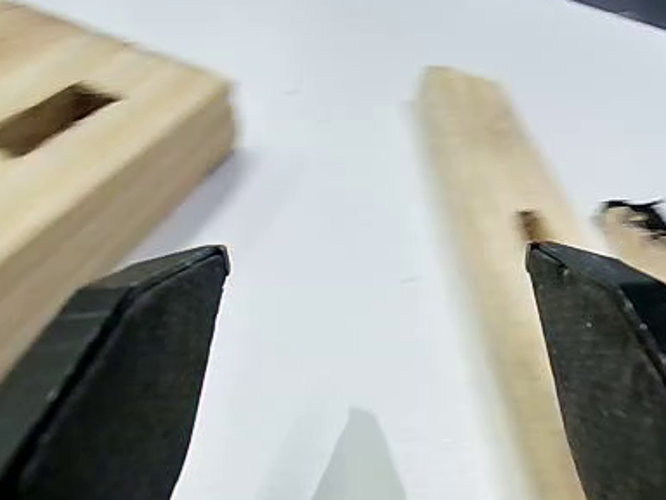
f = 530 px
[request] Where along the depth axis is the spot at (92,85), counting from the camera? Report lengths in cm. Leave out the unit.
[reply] 15.2
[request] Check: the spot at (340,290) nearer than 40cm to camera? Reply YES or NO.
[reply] YES.
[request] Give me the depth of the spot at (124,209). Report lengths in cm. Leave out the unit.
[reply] 13.9
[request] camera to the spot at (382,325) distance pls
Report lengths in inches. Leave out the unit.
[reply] 5.9
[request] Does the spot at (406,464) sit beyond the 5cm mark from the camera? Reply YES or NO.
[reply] YES.
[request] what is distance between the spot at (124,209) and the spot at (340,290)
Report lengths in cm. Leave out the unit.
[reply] 6.3
